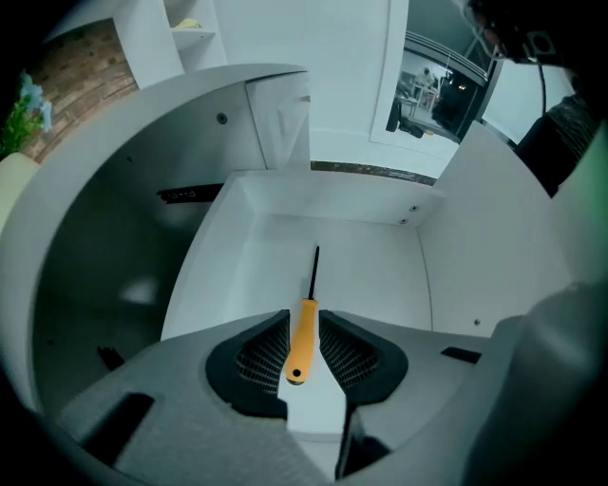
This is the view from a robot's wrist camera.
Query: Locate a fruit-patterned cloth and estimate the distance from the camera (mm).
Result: No fruit-patterned cloth in this image
Query: At what distance from the camera does the spot at pixel (x=275, y=142) appear?
Result: Roughly 174mm
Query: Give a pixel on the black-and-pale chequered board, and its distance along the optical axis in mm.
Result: Not in the image
Query: How far is the open white drawer at (x=380, y=274) located from the spot at pixel (x=389, y=308)?
Result: Roughly 49mm
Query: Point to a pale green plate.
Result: No pale green plate in this image
Query: Work out how far the orange-handled black-shafted screwdriver is from the camera's viewpoint.
Result: Roughly 160mm
Query: quick check: the spot at pixel (x=347, y=182) or the spot at pixel (x=261, y=334) closer to cam?
Result: The spot at pixel (x=261, y=334)
